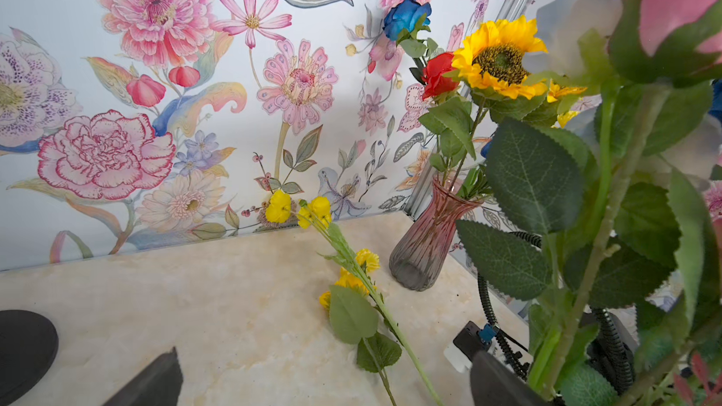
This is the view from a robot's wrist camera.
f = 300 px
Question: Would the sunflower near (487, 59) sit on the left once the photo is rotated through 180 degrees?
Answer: yes

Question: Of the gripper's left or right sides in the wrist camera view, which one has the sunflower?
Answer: right

